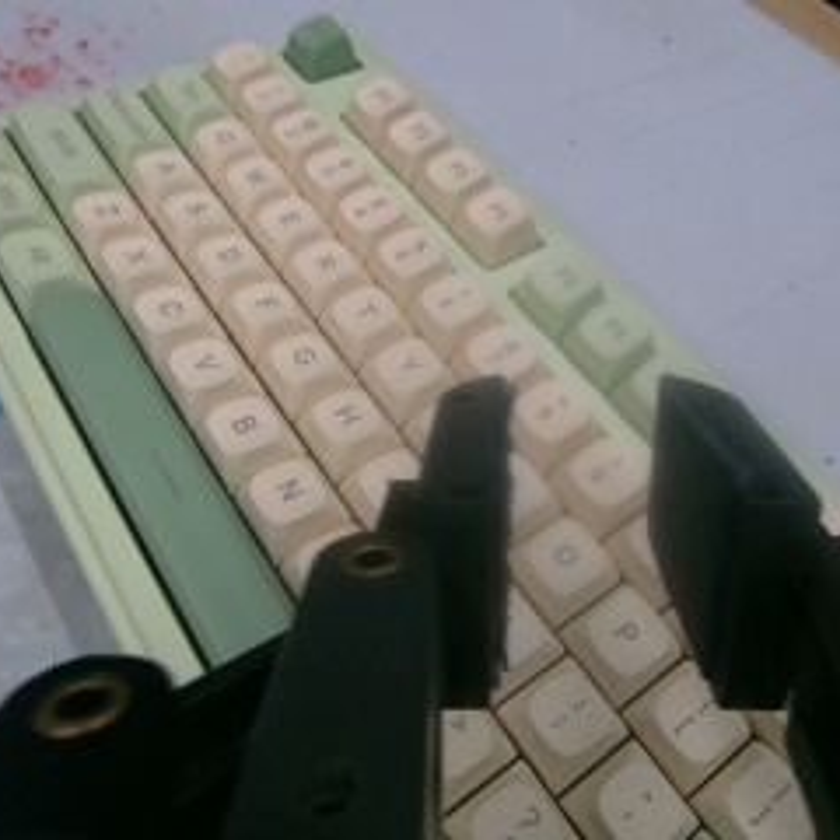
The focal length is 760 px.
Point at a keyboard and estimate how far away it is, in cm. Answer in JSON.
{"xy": [239, 253], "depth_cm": 18.7}
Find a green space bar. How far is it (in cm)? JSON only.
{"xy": [229, 600], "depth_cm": 13.8}
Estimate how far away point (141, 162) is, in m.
0.199
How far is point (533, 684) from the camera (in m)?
0.138
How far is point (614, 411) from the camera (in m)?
0.178
